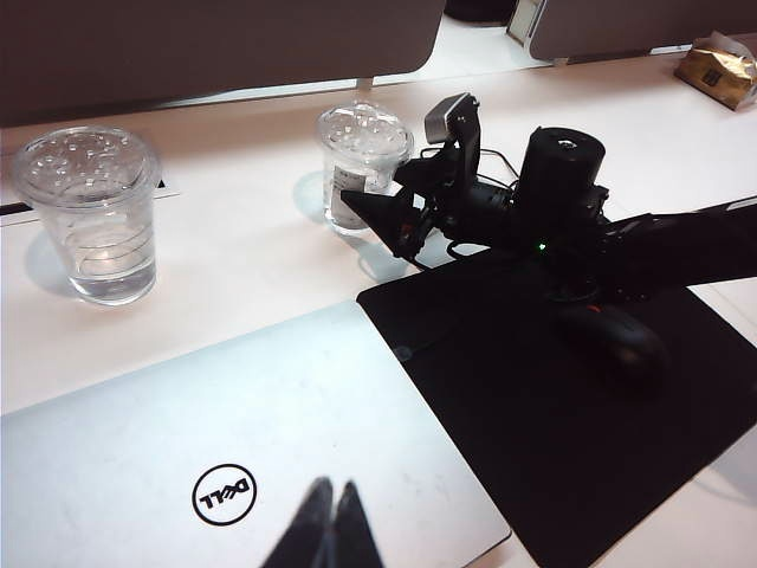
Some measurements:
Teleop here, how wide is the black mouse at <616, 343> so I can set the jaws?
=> roughly 6.3 cm
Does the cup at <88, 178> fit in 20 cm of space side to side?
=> yes
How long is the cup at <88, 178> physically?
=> roughly 13.7 cm
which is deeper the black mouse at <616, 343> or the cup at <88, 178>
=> the black mouse
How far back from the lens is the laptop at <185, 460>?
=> roughly 36.3 cm
